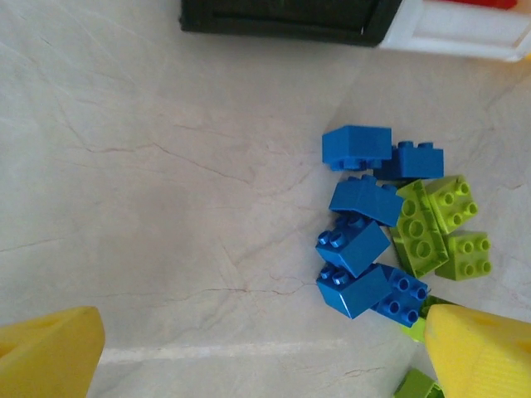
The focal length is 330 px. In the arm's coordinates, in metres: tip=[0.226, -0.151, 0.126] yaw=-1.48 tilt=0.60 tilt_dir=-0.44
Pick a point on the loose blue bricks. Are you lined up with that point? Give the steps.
Loose blue bricks: at (357, 148)
Spot straight below the gripper: (203, 268)
Offset right in the picture ~ 0.084 m
Offset up in the picture ~ 0.070 m
Picture right, in the arm's axes = (cos(yaw), sin(yaw)) = (cos(-1.48), sin(-1.48)) = (0.091, -0.996)
Picture up, in the arm's axes = (-sin(yaw), cos(yaw)) = (0.996, 0.091)
Move = offset right * picture right + offset up * picture up = 0.084 * (0.091, -0.996) + 0.070 * (0.996, 0.091) = (0.077, -0.077) m
New position = tip + move = (0.226, -0.151) + (0.077, -0.077) = (0.303, -0.228) m
Length of the move = sqrt(0.077**2 + (-0.077)**2) = 0.109 m
Lined up (within 0.02 m)? 0.109 >= 0.02, so no
